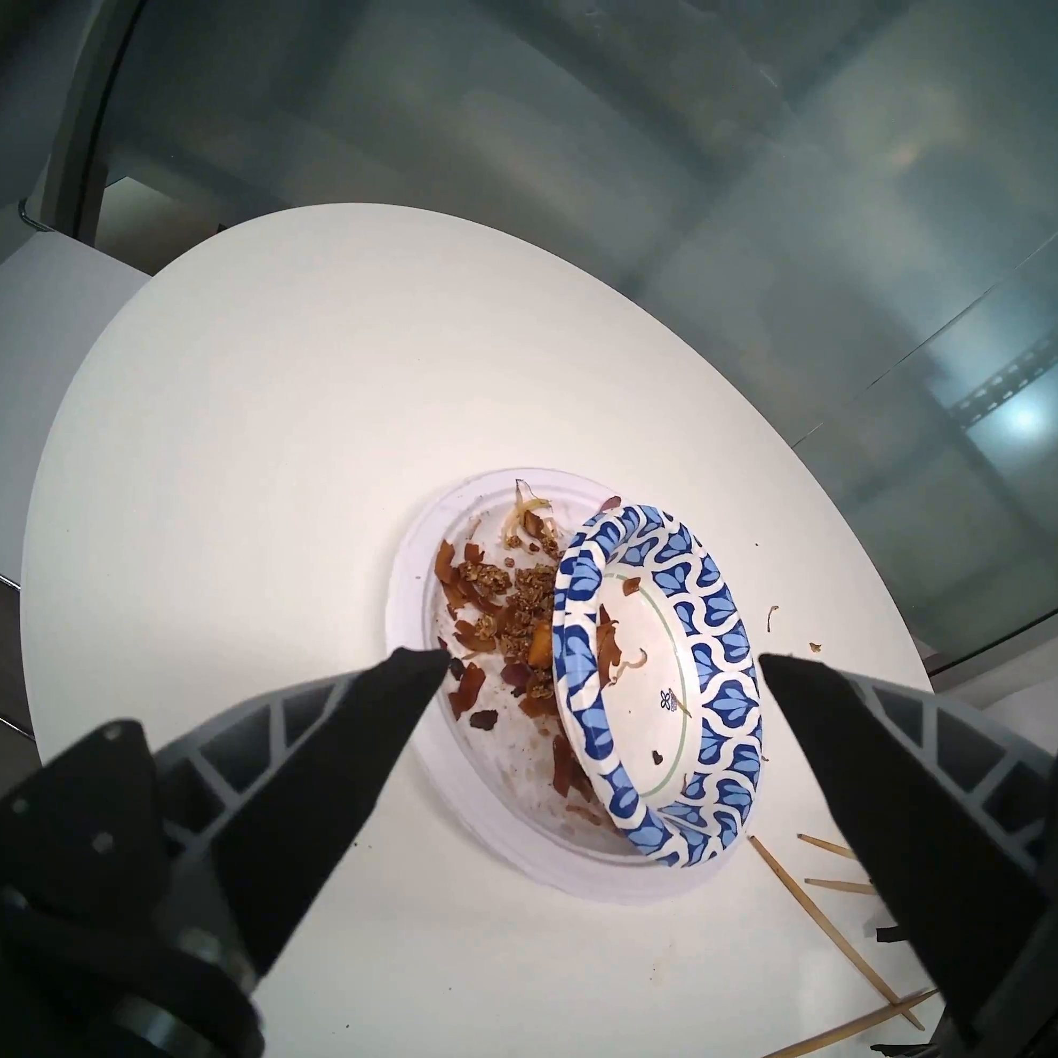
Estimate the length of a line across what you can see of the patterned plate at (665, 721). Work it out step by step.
Actual size ≈ 16.9 cm
Edges: (612, 509), (700, 862)
Size in the image = √((700 − 612)² + (862 − 509)²) = 364 px
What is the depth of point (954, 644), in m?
1.697
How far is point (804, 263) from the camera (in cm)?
81.3
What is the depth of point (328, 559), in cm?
24.1
